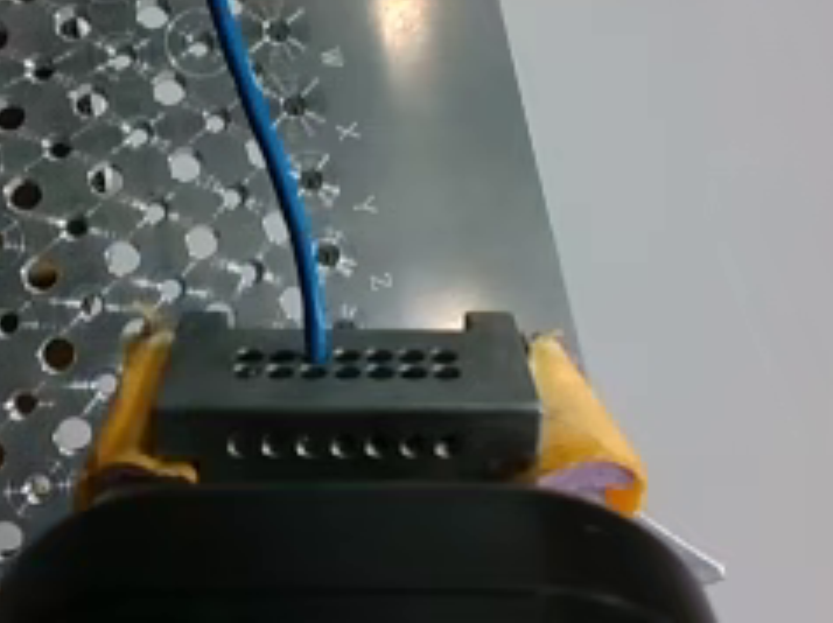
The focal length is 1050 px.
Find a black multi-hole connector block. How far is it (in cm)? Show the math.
Pixel: (421, 407)
Edges: (159, 397), (537, 397)
Apparent size = 537 - 159 = 378 px
Actual size ~ 4.0 cm
Depth = focal length * actual size / apparent size = 1050 * 4.0 / 378 = 11.1 cm
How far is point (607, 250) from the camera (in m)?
0.297
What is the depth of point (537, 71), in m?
0.296
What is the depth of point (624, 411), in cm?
29.4
